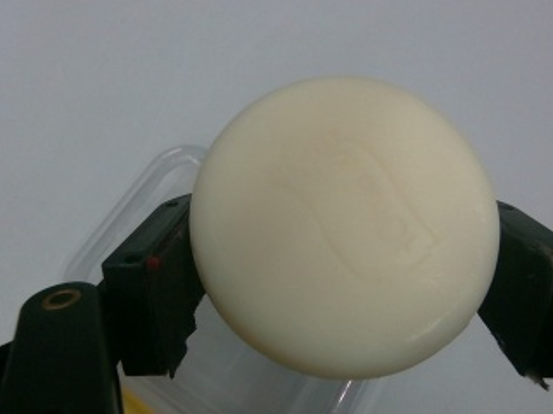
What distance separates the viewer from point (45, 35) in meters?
0.230

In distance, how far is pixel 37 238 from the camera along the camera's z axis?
0.187 m

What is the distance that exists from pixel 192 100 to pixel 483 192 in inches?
6.71

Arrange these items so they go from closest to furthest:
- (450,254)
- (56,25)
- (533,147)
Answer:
1. (450,254)
2. (533,147)
3. (56,25)

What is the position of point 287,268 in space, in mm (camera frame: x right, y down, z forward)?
(2, 11, 68)

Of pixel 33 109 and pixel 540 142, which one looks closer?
pixel 540 142

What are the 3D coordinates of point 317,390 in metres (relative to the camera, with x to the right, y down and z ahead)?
(0.017, 0.077, 0.155)

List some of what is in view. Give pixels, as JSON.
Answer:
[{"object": "clear plastic container", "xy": [140, 197]}]

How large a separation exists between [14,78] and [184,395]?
0.197 meters

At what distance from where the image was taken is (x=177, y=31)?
0.737ft

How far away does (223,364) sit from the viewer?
16.1 centimetres

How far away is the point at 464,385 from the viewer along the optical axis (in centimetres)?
15.1

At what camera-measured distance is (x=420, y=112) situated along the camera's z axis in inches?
2.96

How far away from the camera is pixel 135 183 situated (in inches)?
7.60

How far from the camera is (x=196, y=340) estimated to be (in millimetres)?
165

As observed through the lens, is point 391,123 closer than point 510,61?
Yes

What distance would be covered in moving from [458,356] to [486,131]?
0.373ft

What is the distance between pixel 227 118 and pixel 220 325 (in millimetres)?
106
